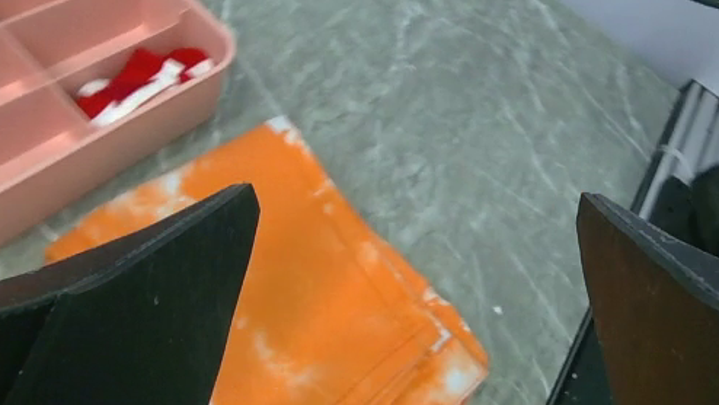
How far should I advance the hand so its fingertips are level with the pink tray at (70,0)? I need it in mm. Number only. 270
Tell me how far the end effector's fingertips are from the orange cloth at (351,367). I need it in mm. Number only. 292
Based on this wrist cam shot, is the pink tray at (70,0) left of where the TCP is now? Yes.
